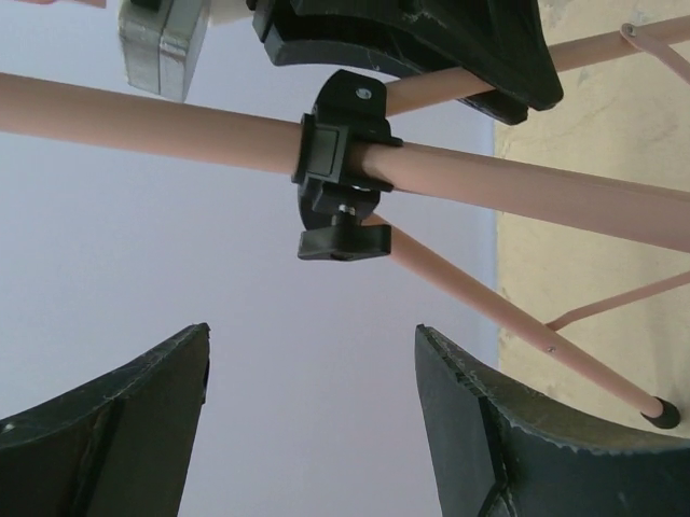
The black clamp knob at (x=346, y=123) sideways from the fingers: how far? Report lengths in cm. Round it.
1 cm right
